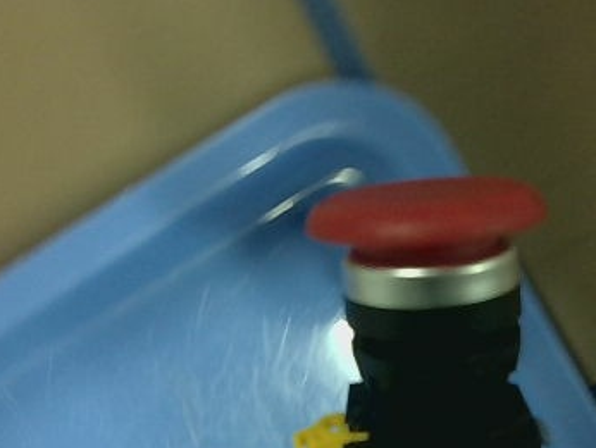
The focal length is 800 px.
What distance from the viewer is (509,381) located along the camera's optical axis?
0.127m

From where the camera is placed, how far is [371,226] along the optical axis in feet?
0.398

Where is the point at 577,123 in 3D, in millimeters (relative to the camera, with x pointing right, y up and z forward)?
(90, 33, 249)

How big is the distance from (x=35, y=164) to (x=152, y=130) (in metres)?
0.041

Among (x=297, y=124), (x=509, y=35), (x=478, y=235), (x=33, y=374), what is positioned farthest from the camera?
(x=33, y=374)

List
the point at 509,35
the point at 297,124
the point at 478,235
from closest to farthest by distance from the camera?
the point at 478,235, the point at 297,124, the point at 509,35

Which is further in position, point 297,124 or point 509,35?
point 509,35

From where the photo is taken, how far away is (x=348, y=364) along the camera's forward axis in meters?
0.259

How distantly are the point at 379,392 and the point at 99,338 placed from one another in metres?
0.161

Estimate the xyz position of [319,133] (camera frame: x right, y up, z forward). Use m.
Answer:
(0.006, 0.026, 0.229)

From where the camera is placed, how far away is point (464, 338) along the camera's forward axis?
4.79 inches

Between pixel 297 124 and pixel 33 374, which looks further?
pixel 33 374

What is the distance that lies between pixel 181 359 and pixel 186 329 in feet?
0.033

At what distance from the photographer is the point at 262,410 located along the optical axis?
0.265 meters

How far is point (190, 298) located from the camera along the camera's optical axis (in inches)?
10.37

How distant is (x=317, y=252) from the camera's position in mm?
256

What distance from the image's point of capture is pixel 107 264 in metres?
0.240

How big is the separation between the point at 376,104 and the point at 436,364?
0.385 ft

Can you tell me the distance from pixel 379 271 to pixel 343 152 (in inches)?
4.59

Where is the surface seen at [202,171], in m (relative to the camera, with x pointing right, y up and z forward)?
(-0.027, 0.015, 0.232)

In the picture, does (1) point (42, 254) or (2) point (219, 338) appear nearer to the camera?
(1) point (42, 254)

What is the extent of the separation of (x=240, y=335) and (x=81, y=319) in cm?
5.1

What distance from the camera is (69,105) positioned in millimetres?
271
